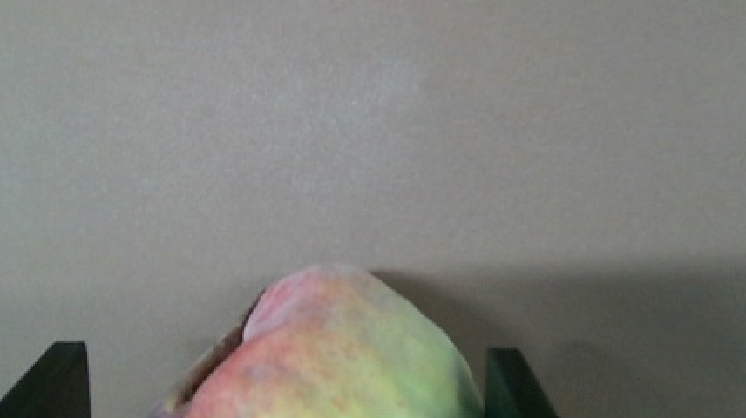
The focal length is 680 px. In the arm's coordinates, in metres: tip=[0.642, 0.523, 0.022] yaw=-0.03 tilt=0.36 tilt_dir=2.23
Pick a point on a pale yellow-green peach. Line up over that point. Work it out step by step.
Pale yellow-green peach: at (318, 410)
Where the gripper would land: (292, 361)
Error right in the image ≈ 0.018 m
Error up in the image ≈ 0.001 m
Image right, in the arm's axes = (cos(yaw), sin(yaw)) = (cos(-0.03), sin(-0.03)) = (1.000, -0.030)
Image up, in the arm's axes = (-sin(yaw), cos(yaw)) = (0.030, 1.000)
Move = error right * image right + error up * image up = 0.018 * (1.000, -0.030) + 0.001 * (0.030, 1.000) = (0.018, 0.000) m
Goal = tip + move = (0.642, 0.523) + (0.018, 0.000) = (0.660, 0.523) m
Distance to move = sqrt(0.018^2 + 0.000^2) = 0.018 m
Lined up before moving (within 0.02 m)? 0.018 < 0.02, so yes
